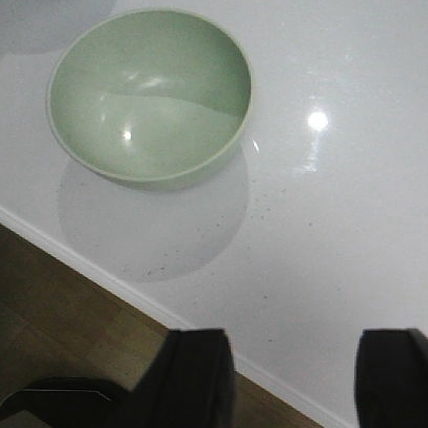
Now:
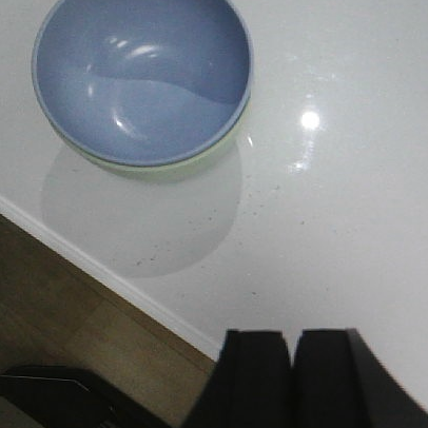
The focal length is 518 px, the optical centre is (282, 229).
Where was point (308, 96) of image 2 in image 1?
[311, 97]
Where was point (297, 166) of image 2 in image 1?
[303, 167]
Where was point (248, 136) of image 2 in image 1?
[253, 141]
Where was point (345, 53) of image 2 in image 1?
[345, 52]
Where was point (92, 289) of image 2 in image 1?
[109, 300]
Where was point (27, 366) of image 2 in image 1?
[50, 379]
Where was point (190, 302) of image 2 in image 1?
[202, 308]
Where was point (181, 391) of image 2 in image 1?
hidden
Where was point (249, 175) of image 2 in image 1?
[255, 179]
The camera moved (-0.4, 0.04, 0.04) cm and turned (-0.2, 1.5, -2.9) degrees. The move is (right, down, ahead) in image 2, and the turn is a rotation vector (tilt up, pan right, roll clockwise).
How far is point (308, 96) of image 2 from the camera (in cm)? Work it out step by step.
Same point in image 1: (311, 97)
Lens distortion: small
With the camera's turn undone = (311, 97) rotated by (0.2, -1.5, 2.9) degrees = (304, 97)
Shift in x = 304 - 308 = -4 px, too small to triangulate
Depth by eye ≈ 40.7 cm
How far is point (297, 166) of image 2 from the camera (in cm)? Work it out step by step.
Same point in image 1: (303, 167)
Lens distortion: small
With the camera's turn undone = (303, 167) rotated by (0.2, -1.5, 2.9) degrees = (293, 166)
Shift in x = 293 - 297 = -4 px, too small to triangulate
Depth by eye ≈ 38.4 cm
